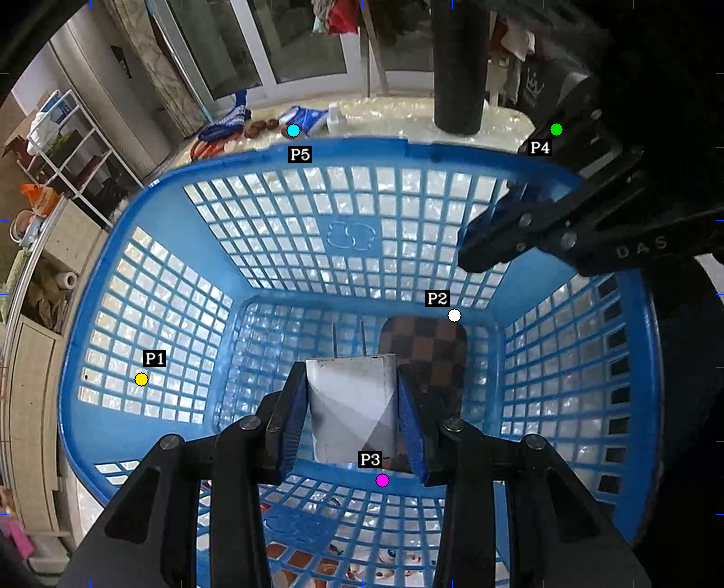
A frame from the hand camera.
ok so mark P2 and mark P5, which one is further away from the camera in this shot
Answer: mark P5
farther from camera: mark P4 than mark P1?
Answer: no
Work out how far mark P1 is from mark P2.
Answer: approx. 228 mm
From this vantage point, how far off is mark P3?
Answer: approx. 161 mm
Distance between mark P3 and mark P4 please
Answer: approx. 238 mm
